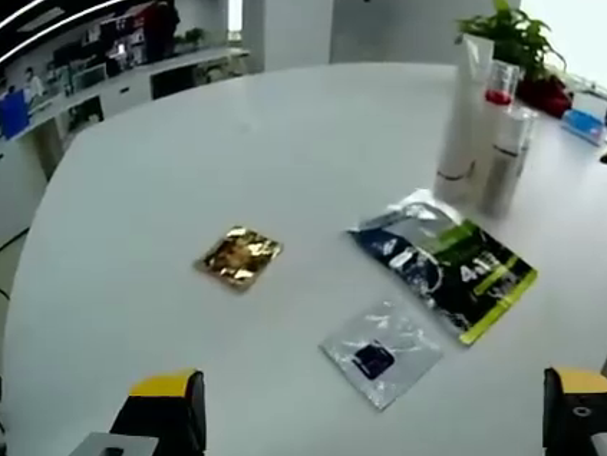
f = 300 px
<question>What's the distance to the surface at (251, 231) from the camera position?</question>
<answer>29.5 cm</answer>
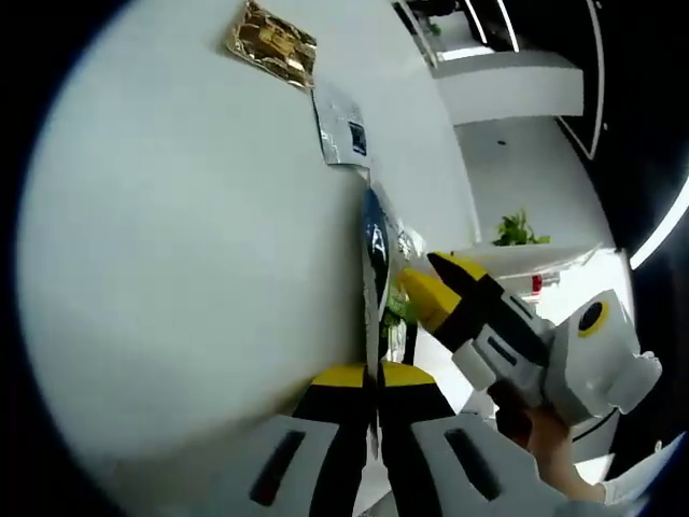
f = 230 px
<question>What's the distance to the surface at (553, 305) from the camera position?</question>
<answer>166.0 cm</answer>
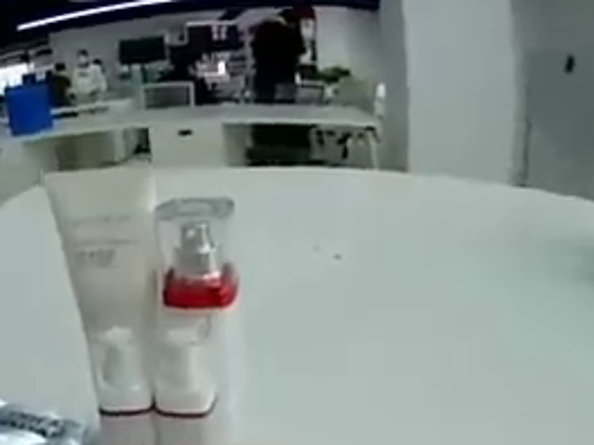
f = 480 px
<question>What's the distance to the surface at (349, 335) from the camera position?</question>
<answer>42.7 cm</answer>
